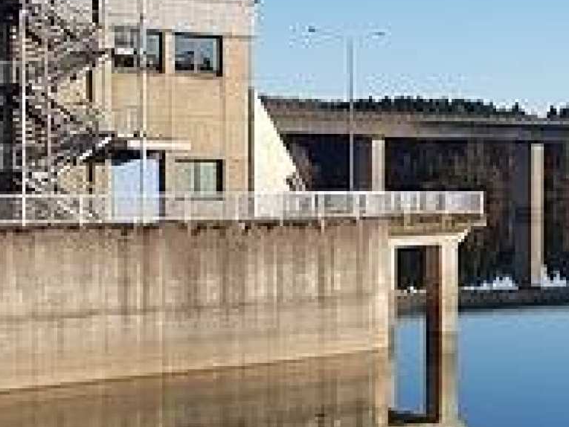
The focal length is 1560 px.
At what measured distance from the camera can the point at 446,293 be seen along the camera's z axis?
52.1 m

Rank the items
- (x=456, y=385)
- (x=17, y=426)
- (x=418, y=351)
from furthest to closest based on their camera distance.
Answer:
(x=418, y=351) > (x=456, y=385) > (x=17, y=426)

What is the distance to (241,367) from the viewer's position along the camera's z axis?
45006mm

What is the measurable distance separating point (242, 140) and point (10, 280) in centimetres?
1593

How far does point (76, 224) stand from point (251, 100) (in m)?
13.9

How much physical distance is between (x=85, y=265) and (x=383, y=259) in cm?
1124

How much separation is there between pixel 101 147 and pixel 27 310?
378 inches

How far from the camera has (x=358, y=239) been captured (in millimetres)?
48628

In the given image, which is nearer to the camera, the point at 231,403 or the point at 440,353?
the point at 231,403

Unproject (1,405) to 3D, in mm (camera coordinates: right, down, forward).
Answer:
(-6877, 4699, 38889)

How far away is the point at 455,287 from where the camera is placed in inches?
2086

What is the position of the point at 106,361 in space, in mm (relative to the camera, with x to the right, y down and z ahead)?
(-4691, 3935, 41975)

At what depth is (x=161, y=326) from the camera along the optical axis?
1700 inches

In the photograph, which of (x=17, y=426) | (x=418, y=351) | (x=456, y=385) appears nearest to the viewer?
(x=17, y=426)

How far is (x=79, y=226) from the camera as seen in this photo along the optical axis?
42.0m

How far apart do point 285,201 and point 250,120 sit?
7.12 m

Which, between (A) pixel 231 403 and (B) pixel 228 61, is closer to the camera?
(A) pixel 231 403

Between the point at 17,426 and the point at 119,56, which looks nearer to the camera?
the point at 17,426

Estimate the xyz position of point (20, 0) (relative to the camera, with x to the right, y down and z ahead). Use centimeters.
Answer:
(-789, -639, 4784)

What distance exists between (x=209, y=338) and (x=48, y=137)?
29.2 feet

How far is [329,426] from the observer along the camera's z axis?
38033mm

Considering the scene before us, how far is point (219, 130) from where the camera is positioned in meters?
53.7

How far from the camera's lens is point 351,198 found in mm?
49314
